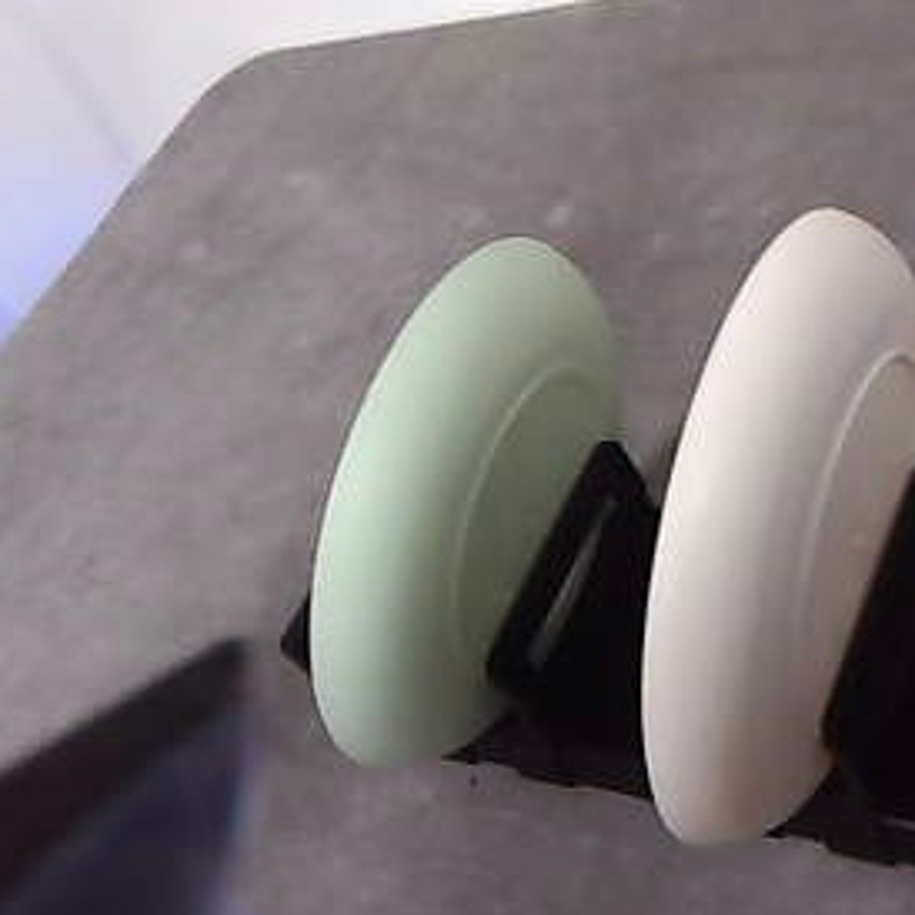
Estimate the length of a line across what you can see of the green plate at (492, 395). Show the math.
Real size ≈ 18.0 cm
Edge pixels: (350, 752), (557, 256)
Size in pixels = sqrt((557 - 350)^2 + (752 - 256)^2) = 537 px
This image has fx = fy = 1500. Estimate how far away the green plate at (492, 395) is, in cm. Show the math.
Depth = focal length * real size / size in pixels = 1500 * 18.0 / 537 = 50.3 cm
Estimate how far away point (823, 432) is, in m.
0.403
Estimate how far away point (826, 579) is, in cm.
42.8
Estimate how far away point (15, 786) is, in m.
0.099
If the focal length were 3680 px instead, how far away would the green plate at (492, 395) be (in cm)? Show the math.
Depth = focal length * real size / size in pixels = 3680 * 18.0 / 537 = 123.4 cm
